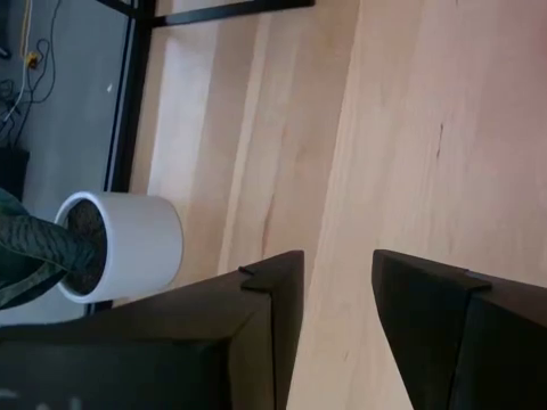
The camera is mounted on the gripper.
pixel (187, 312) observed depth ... 5.1cm
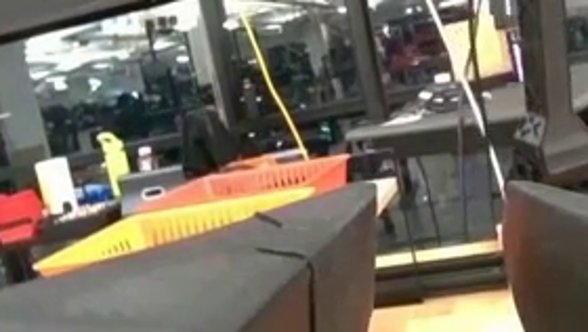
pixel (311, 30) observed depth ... 264.4cm
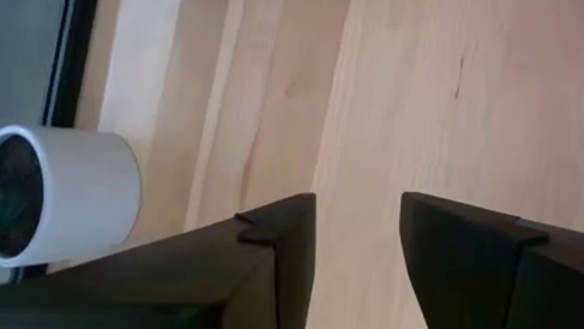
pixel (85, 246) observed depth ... 33.1cm
